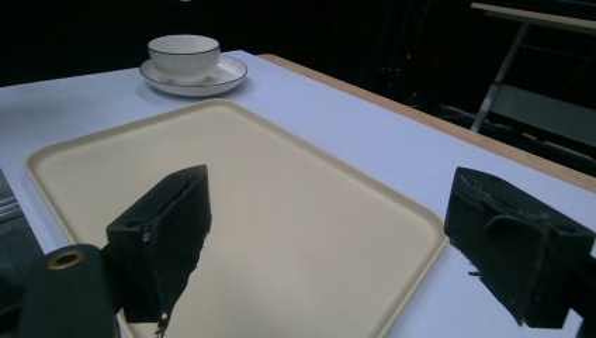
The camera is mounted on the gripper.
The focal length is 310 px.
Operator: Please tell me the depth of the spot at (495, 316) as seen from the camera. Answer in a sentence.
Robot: From the viewpoint of this photo, the spot at (495, 316) is 23.4 centimeters away.
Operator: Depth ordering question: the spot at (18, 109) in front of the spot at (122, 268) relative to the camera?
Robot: No
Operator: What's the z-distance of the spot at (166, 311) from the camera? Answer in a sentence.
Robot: Seen from the camera, the spot at (166, 311) lies at a depth of 6.8 centimeters.
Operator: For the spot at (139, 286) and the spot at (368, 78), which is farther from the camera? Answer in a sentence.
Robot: When the spot at (139, 286) and the spot at (368, 78) are compared by camera distance, the farther is the spot at (368, 78).
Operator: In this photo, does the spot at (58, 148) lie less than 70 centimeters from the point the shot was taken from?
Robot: Yes
